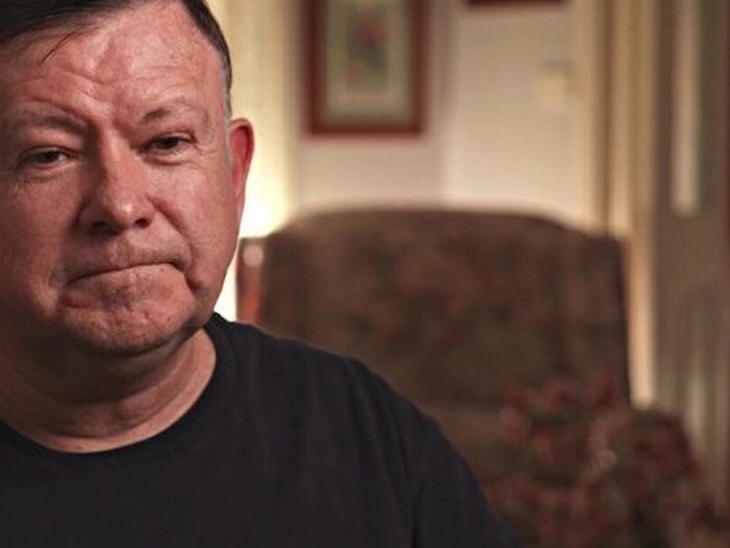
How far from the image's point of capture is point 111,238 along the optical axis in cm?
108

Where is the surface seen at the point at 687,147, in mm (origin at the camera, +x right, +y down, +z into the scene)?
(856, -335, 5032)

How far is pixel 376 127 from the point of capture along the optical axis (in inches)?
209

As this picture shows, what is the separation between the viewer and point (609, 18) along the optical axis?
16.1 ft

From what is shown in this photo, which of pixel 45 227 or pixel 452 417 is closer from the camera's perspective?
pixel 45 227

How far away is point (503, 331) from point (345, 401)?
118 inches

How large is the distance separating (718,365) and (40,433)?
4.10 m

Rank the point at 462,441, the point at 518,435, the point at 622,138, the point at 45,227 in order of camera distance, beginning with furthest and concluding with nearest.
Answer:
1. the point at 622,138
2. the point at 462,441
3. the point at 518,435
4. the point at 45,227

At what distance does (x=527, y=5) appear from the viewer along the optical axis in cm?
517

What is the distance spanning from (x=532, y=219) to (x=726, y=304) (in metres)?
0.95

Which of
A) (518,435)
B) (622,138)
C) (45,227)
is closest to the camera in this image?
(45,227)

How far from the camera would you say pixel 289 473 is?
1.22 m

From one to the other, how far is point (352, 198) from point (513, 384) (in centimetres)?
122

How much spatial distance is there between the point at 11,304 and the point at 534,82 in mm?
4163

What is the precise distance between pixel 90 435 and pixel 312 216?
3.19m

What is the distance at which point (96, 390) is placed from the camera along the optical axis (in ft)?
3.78

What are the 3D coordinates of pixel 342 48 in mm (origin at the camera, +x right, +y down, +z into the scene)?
(-63, -630, 5266)

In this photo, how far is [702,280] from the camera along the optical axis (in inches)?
198

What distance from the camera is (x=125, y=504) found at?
45.4 inches

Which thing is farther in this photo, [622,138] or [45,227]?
[622,138]

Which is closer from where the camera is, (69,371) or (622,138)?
(69,371)

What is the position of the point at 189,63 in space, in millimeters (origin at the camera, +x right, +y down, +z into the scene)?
(-105, -126, 1117)

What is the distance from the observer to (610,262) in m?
4.32
